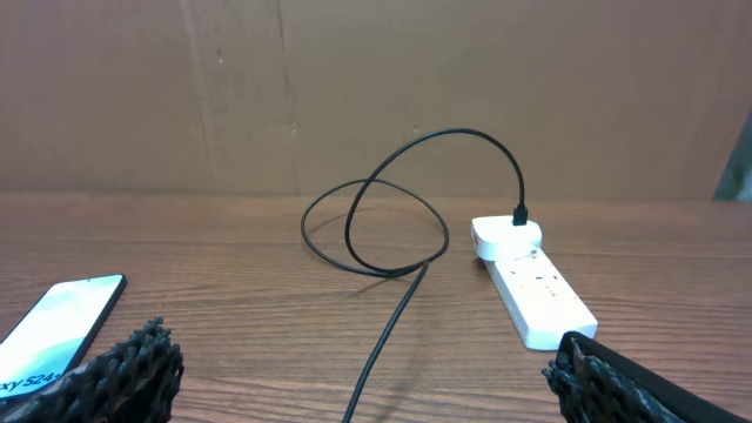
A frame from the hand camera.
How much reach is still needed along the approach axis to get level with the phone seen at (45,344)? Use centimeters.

18.2 cm

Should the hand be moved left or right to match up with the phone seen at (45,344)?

left

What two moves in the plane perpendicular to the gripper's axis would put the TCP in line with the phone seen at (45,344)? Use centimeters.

left: 29.3 cm, then down: 17.8 cm

